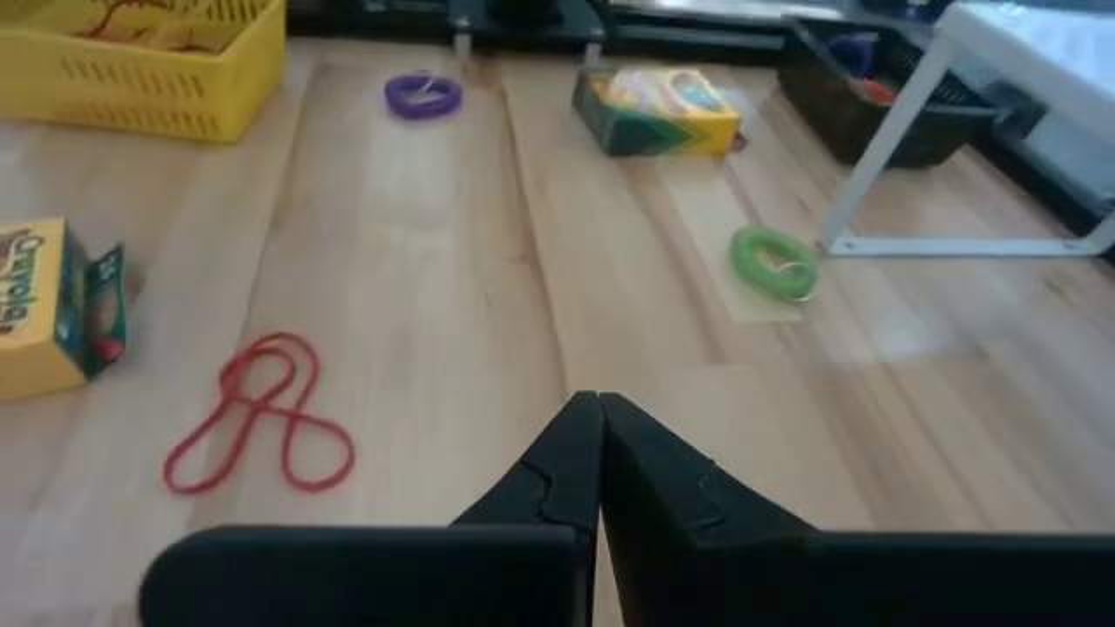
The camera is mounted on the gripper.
**Question:** Depth estimate for the box @ (655, 112), please. Reply in plain English.
**Answer:** Its depth is about 37.2 cm.

**Question:** What's the overall length of the box @ (655, 112)? Reply in plain English.
**Answer:** Roughly 10.8 cm at its longest.

